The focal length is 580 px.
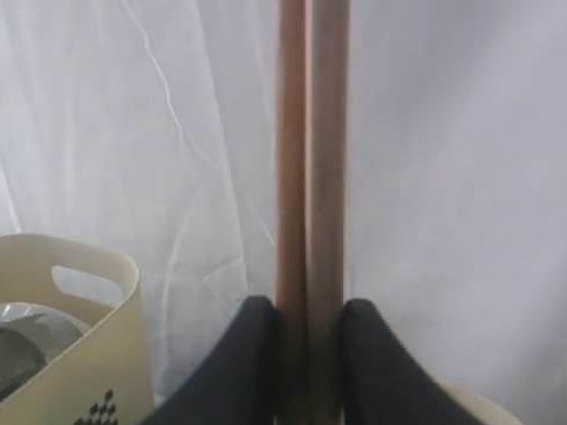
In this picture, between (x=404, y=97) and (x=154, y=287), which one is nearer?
(x=404, y=97)

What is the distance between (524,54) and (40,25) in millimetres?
413

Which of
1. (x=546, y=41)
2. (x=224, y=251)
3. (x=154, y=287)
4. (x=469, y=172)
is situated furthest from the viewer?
(x=154, y=287)

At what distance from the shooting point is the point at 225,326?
22.12 inches

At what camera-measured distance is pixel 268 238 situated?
1.587 feet

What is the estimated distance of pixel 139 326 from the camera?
0.441 meters

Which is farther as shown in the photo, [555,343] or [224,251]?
[224,251]

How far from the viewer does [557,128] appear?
0.324 meters

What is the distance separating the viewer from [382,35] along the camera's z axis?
0.357 metres

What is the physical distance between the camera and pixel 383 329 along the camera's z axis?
10.1 centimetres

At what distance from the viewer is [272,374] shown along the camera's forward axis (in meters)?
0.103

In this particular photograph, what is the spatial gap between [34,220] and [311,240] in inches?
24.52

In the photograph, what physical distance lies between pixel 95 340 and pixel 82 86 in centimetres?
24.4

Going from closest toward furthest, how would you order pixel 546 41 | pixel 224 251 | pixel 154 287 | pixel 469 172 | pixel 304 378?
1. pixel 304 378
2. pixel 546 41
3. pixel 469 172
4. pixel 224 251
5. pixel 154 287

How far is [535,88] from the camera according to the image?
1.054 ft

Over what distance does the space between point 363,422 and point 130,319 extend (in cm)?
37.0

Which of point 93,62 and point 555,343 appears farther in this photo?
point 93,62

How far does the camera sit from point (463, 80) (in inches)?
13.45

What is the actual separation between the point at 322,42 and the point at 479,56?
27.5cm

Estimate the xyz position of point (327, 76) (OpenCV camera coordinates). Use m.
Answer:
(0.007, -0.021, 0.089)

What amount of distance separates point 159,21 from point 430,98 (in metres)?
0.223

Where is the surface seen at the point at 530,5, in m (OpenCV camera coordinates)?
(0.134, -0.112, 0.306)

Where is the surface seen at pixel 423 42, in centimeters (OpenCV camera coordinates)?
(8.5, -10.4, 34.5)
